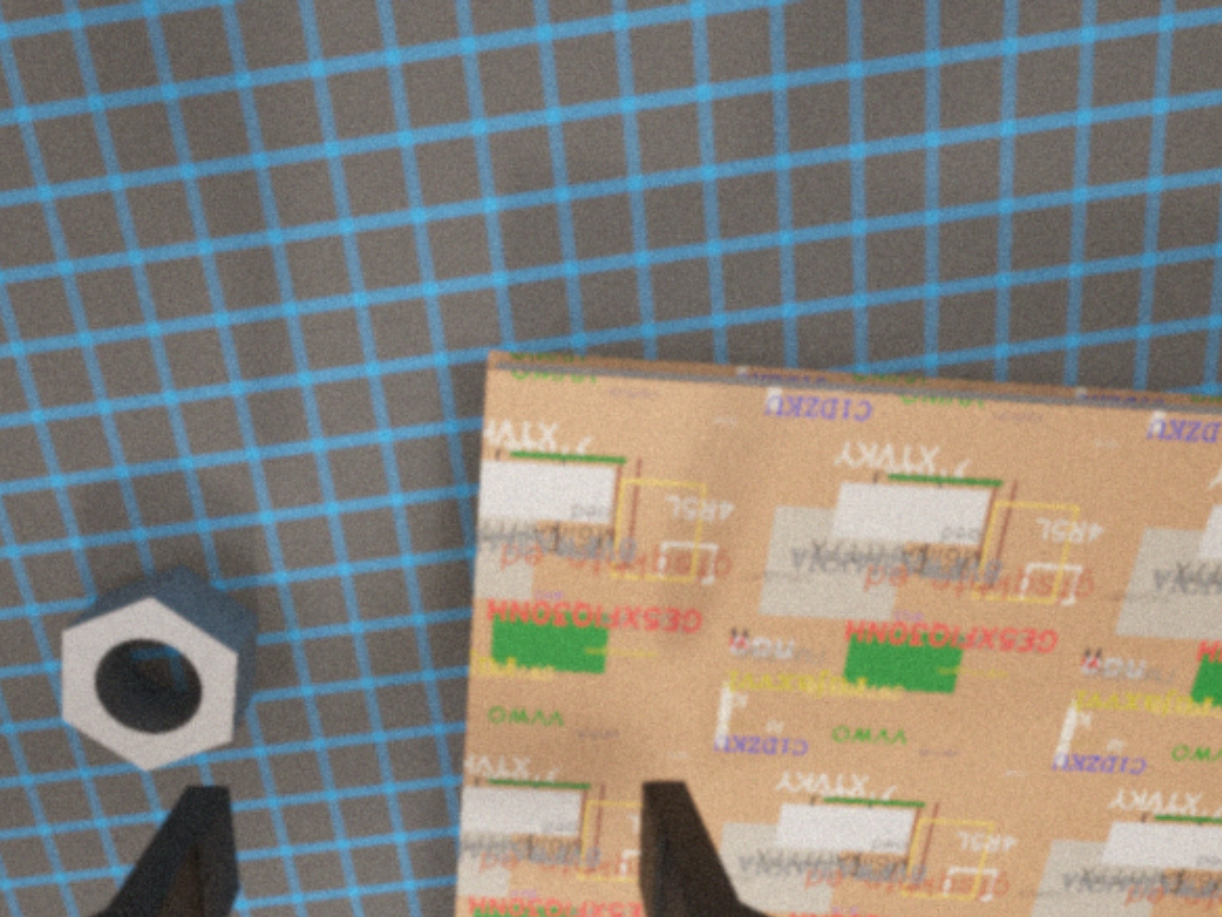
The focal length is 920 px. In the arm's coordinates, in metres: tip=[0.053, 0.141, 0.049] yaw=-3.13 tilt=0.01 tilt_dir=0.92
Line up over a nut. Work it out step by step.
Nut: pixel (132, 696)
Going straight down, the gripper lands at: (451, 694)
Gap right in the picture ≈ -0.064 m
Gap up in the picture ≈ 0.004 m
Picture right, in the arm's axes = (cos(yaw), sin(yaw)) = (cos(-3.13), sin(-3.13)) = (-1.000, -0.012)
Picture up, in the arm's axes = (-sin(yaw), cos(yaw)) = (0.012, -1.000)
Move = gap right · picture right + gap up · picture up = -0.064 · (-1.000, -0.012) + 0.004 · (0.012, -1.000) = (0.064, -0.003) m
Goal = tip + move = (0.053, 0.141) + (0.064, -0.003) = (0.117, 0.138) m
Length of the move = √(0.064² + (-0.003)²) = 0.064 m
Lined up before the move (within 0.02 m)? 0.064 ≥ 0.02, so no
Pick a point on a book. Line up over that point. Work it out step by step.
Book: pixel (911, 668)
Going straight down, the gripper lands at: (451, 694)
Gap right in the picture ≈ 0.084 m
Gap up in the picture ≈ 0.017 m
Picture right, in the arm's axes = (cos(yaw), sin(yaw)) = (cos(-3.13), sin(-3.13)) = (-1.000, -0.012)
Picture up, in the arm's axes = (-sin(yaw), cos(yaw)) = (0.012, -1.000)
Move = gap right · picture right + gap up · picture up = 0.084 · (-1.000, -0.012) + 0.017 · (0.012, -1.000) = (-0.084, -0.018) m
Goal = tip + move = (0.053, 0.141) + (-0.084, -0.018) = (-0.031, 0.123) m
Length of the move = √((-0.084)² + (-0.018)²) = 0.086 m
Lined up before the move (within 0.02 m)? 0.086 ≥ 0.02, so no
